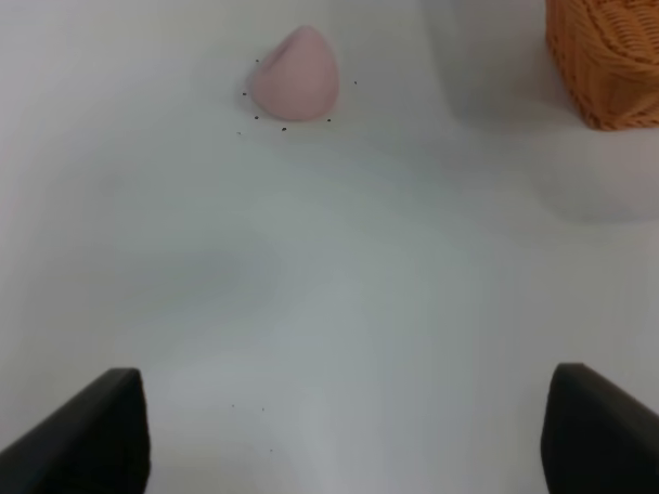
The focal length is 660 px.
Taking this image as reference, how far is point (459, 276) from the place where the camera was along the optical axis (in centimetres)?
41.2

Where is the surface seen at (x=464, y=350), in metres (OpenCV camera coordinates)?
(0.078, 0.060, 0.385)

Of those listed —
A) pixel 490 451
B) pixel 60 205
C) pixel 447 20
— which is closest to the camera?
pixel 490 451

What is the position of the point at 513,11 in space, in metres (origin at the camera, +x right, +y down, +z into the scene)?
(0.150, -0.193, 0.546)

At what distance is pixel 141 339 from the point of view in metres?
0.383

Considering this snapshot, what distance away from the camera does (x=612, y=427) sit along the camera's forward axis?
0.095 m

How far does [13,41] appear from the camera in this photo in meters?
0.519

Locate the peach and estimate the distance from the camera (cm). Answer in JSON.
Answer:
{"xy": [297, 74], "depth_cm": 45.3}

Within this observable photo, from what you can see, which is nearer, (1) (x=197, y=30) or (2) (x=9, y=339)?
(2) (x=9, y=339)

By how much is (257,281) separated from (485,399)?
0.493 feet

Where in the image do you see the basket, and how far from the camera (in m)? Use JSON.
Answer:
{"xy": [615, 55], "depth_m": 0.387}

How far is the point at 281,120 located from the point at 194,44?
0.107m

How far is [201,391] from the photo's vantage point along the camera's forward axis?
367 millimetres

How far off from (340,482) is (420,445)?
0.153ft

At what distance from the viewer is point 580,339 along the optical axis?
1.278 feet

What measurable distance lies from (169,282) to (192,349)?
4.9cm

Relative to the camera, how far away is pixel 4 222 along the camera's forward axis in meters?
0.427

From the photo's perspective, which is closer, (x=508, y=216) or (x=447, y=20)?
(x=508, y=216)

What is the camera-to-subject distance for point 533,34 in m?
0.532
